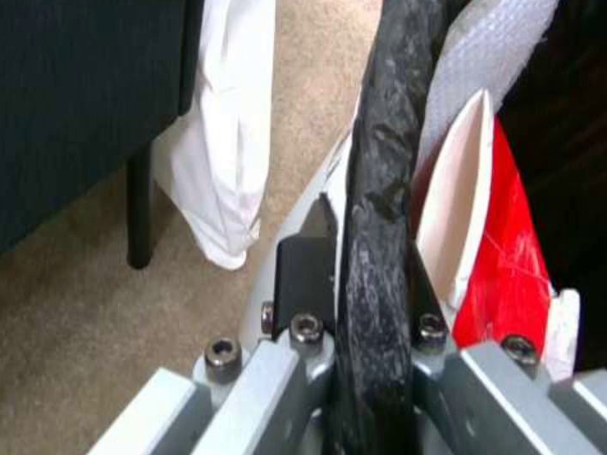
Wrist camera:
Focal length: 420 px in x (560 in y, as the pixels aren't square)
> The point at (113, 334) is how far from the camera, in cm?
Approx. 44.3cm.
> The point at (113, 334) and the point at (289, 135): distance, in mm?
Approx. 334mm.
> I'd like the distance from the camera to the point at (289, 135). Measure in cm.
Approx. 64.6cm.
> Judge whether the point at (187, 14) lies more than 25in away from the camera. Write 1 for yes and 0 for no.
0
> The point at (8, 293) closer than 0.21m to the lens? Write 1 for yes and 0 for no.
0
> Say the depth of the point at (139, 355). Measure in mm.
Approx. 443mm.
